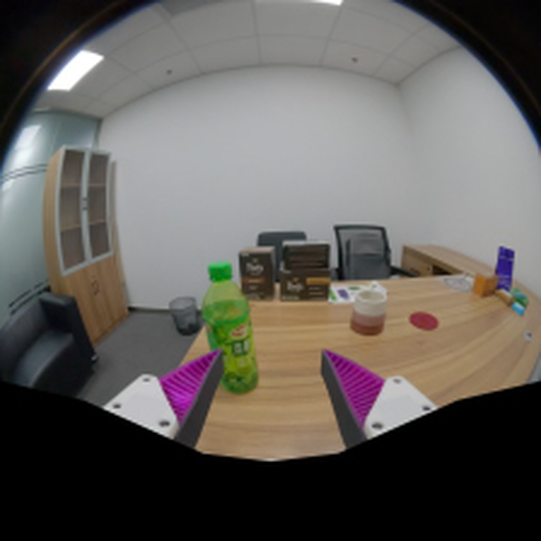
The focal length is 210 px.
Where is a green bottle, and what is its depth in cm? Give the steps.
Position in the image: (230, 329)
Edges: (207, 331), (251, 325)
Size in the image = √((251 − 207)² + (331 − 325)²) = 44 px
Real size ≈ 5.4 cm
Depth = focal length × real size / size in the image = 210 × 5.4 / 44 = 25.8 cm
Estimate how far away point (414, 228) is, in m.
1.667
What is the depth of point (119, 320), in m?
1.906
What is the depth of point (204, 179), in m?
1.692
